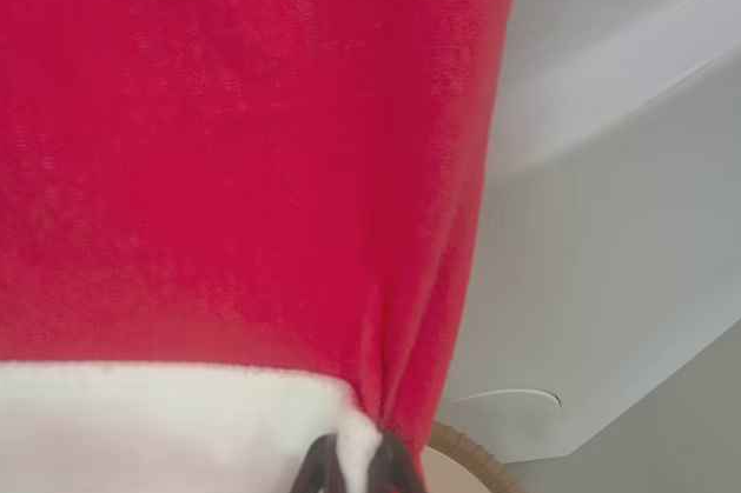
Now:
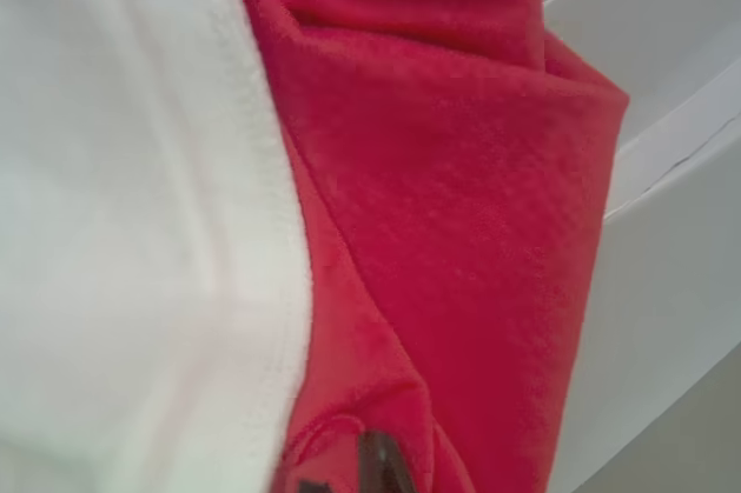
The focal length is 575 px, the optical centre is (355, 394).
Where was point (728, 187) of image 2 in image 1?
out of view
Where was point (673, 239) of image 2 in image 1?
out of view
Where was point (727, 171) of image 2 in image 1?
out of view
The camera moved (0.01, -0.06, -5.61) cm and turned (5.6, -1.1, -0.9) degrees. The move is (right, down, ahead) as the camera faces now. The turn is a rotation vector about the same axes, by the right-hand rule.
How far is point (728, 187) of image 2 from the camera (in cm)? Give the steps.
Same point in image 1: out of view, so can't triangulate
Estimated depth: about 18.1 cm
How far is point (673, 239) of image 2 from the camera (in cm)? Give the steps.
Same point in image 1: out of view, so can't triangulate
Estimated depth: about 19.6 cm
